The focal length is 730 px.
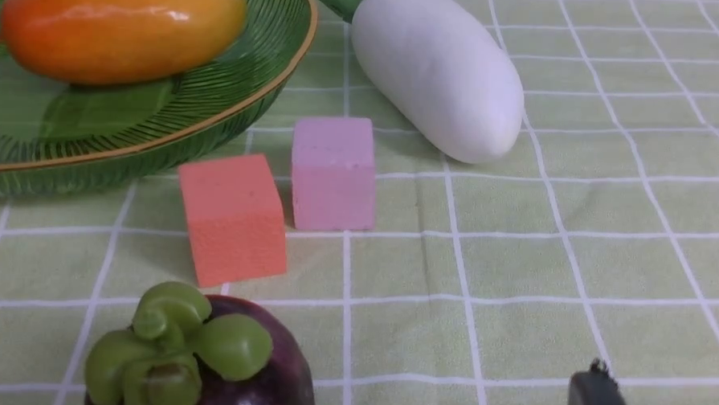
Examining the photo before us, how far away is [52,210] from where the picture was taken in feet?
1.055

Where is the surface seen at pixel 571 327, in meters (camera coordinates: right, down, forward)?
(0.082, 0.048, 0.275)

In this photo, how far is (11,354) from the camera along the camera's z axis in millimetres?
263

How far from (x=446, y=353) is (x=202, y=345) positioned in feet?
0.341

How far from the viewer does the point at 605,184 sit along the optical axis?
342 mm

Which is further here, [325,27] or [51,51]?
[325,27]

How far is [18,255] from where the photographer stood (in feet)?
0.986

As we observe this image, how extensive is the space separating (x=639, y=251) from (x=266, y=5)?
0.240 m

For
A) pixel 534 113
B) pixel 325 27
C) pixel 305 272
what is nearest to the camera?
pixel 305 272

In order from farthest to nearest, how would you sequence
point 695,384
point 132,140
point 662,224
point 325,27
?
1. point 325,27
2. point 132,140
3. point 662,224
4. point 695,384

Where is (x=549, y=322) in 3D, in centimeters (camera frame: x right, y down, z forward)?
(7.3, 4.6, 27.6)

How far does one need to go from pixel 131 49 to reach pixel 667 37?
314mm

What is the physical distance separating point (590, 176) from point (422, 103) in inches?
3.46

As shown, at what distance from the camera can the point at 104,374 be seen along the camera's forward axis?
7.49 inches

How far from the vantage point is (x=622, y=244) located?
0.310 meters

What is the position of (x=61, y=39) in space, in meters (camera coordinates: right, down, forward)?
(-0.140, -0.076, 0.357)

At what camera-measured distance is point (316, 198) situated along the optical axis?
11.96 inches

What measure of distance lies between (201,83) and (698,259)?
0.261m

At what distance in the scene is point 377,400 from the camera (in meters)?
0.249

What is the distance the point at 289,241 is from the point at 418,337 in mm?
73

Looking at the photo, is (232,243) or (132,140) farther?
(132,140)

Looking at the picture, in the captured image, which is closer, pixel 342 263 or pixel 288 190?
pixel 342 263

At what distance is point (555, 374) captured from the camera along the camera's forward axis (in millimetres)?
258
